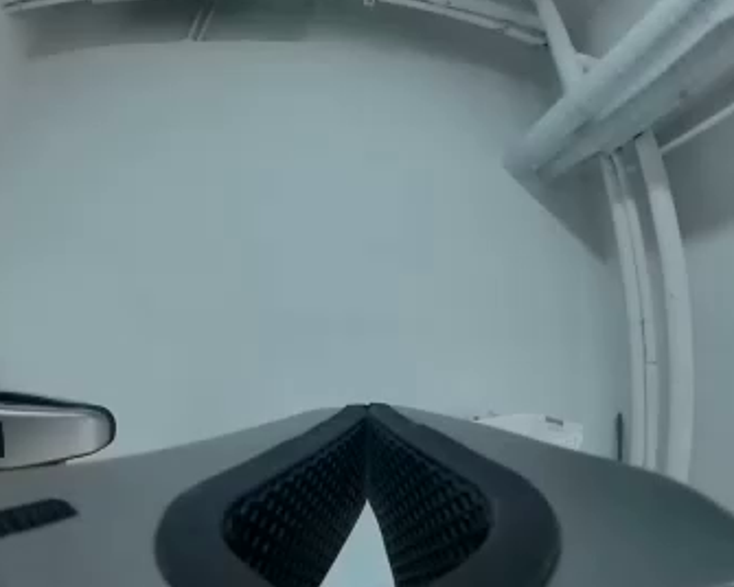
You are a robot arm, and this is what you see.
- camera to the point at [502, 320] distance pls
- 1.365 metres
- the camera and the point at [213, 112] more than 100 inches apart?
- No
